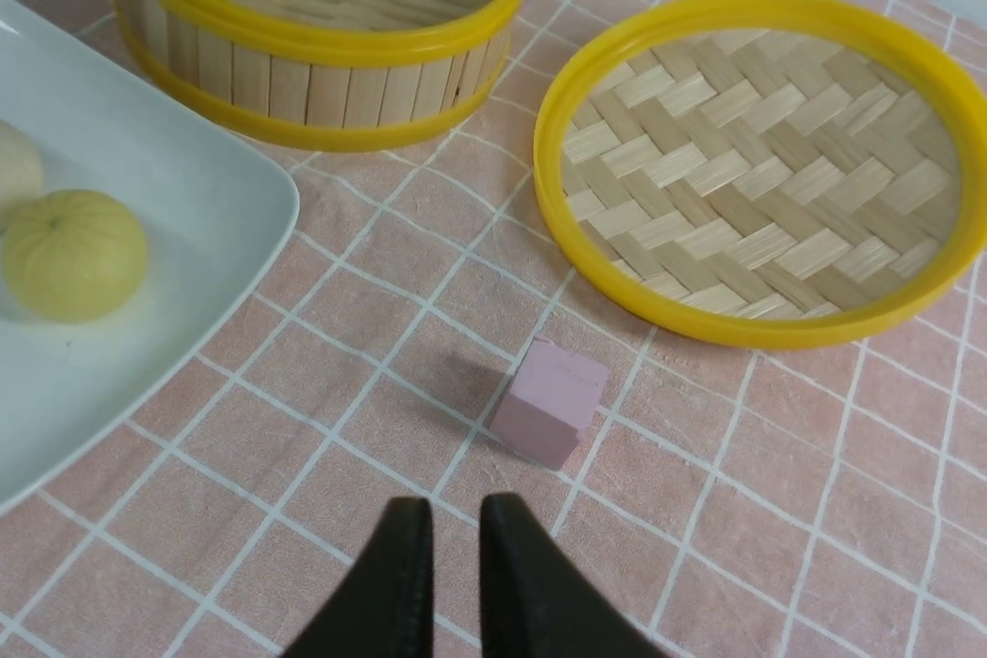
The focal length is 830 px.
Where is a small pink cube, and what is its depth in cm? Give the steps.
Location: (546, 412)
Edge pixels: (524, 455), (575, 354)
Size in the image = sqrt((575 - 524)^2 + (455 - 354)^2) = 113 px
True size ≈ 4.7 cm
Distance = focal length * true size / size in the image = 830 * 4.7 / 113 = 34.5 cm
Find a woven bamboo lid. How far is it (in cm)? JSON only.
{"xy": [761, 181], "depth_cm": 44.1}
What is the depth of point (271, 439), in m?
0.331
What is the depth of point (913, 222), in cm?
40.2
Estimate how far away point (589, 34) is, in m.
0.532
